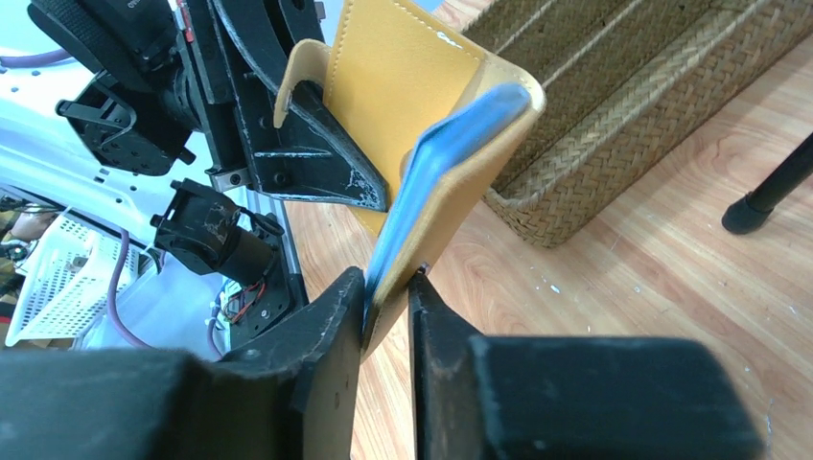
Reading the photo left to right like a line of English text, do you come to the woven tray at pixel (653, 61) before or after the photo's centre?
after

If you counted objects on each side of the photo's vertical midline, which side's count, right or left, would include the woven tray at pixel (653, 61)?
right

